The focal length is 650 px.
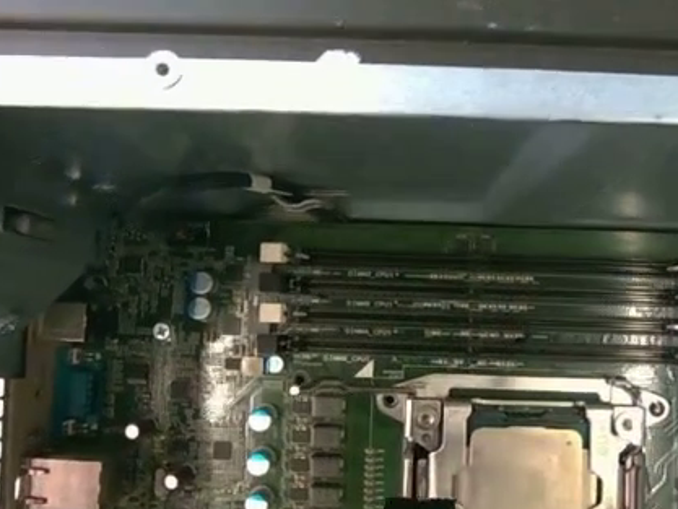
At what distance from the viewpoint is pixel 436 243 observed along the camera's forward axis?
229 mm

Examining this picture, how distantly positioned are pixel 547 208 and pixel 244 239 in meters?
0.105

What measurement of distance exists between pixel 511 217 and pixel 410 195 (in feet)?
0.133

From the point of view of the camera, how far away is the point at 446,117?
3.32 inches

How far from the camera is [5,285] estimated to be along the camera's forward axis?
6.26 inches

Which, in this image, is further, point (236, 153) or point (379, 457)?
point (379, 457)

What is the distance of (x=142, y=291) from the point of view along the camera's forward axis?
235mm

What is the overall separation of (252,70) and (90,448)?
0.561 feet

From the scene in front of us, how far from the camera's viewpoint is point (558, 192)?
0.181 metres

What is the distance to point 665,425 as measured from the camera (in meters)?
0.219

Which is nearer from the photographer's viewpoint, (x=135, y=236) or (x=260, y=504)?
(x=260, y=504)

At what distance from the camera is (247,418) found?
229mm

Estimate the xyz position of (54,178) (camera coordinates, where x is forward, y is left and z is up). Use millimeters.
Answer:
(164, 70, 19)

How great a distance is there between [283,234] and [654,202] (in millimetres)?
123

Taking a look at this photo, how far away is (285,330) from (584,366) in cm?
10.6

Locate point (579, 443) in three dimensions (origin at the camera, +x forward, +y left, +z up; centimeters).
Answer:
(21.2, -8.2, -6.4)

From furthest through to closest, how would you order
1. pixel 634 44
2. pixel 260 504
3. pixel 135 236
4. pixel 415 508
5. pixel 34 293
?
pixel 135 236 → pixel 260 504 → pixel 34 293 → pixel 415 508 → pixel 634 44

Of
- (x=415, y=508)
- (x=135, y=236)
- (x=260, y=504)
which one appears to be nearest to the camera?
(x=415, y=508)

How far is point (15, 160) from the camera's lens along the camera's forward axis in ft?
0.481

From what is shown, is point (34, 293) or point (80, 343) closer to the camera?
point (34, 293)

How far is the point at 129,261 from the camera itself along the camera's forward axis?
237 millimetres

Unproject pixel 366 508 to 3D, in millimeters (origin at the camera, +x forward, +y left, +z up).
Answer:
(222, -10, -89)
